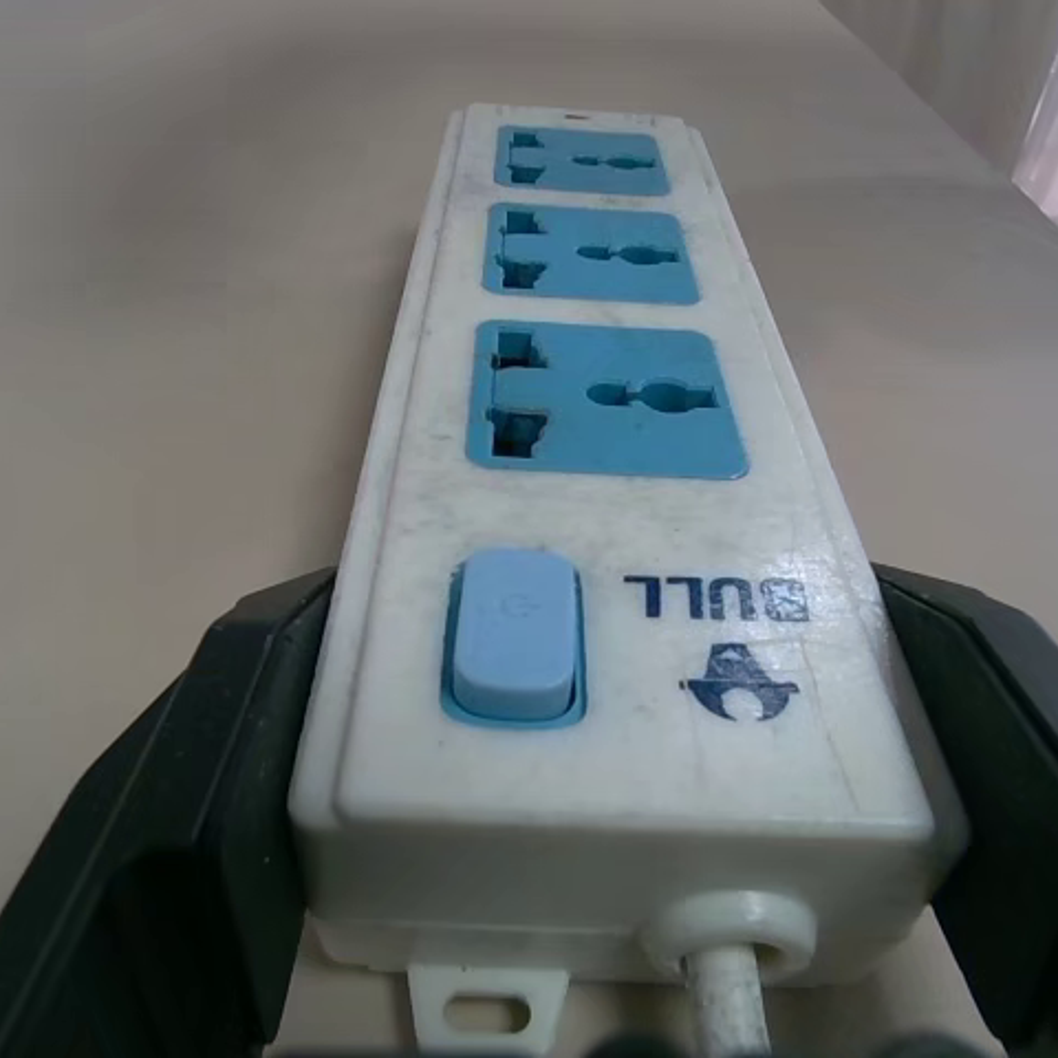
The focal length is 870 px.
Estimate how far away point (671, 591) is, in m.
0.09
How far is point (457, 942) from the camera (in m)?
0.08
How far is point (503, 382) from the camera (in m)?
0.11
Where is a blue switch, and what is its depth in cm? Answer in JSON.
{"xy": [514, 635], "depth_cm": 7.7}
